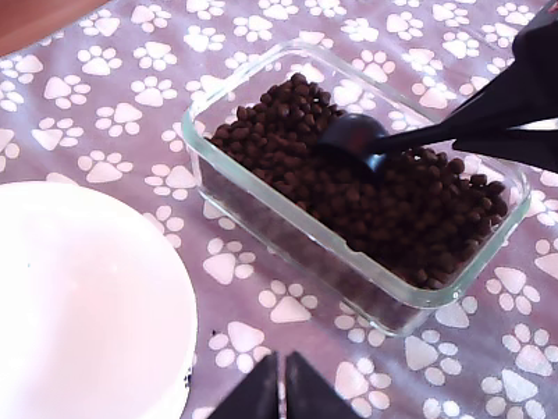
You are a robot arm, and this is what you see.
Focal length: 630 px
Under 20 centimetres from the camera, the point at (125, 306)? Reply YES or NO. NO
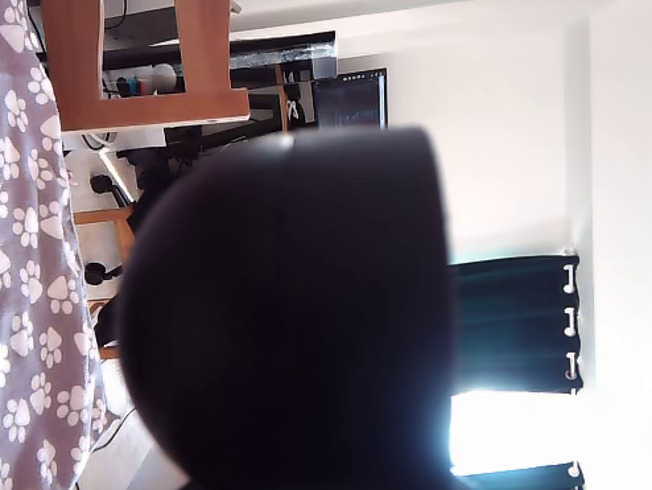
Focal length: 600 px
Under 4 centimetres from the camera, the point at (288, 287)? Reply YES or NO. NO
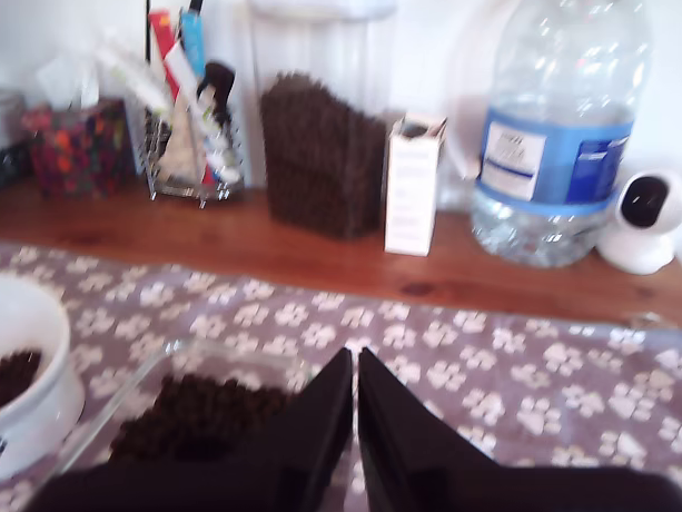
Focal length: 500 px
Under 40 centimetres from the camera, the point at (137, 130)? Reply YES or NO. NO
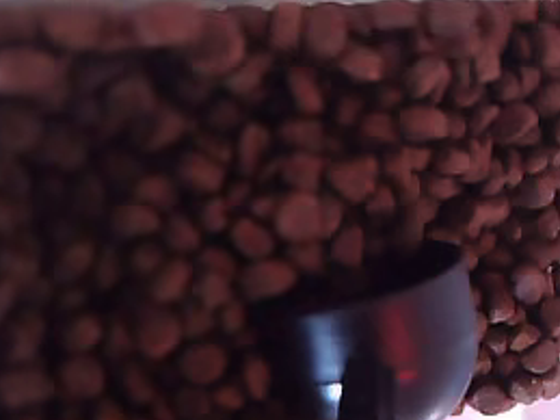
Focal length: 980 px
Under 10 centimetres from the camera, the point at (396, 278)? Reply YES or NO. NO
